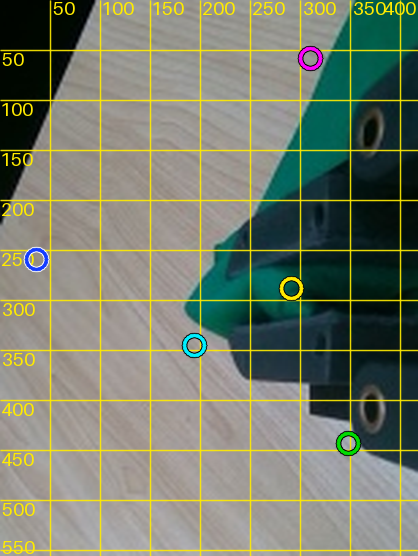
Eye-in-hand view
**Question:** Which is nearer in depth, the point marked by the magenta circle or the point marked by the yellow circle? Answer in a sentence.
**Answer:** Of the point marked by the yellow circle and the point marked by the magenta circle, the one nearer the lens is the point marked by the yellow circle.

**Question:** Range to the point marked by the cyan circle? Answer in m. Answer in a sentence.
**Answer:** The estimated depth of the point marked by the cyan circle from the camera is 0.286 metres.

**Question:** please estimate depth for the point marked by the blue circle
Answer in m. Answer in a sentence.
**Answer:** Along the camera's viewing axis, the point marked by the blue circle is 0.405 metres out.

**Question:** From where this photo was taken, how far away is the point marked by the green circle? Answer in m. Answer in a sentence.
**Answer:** The camera's distance to the point marked by the green circle comes out to 0.216 metres.

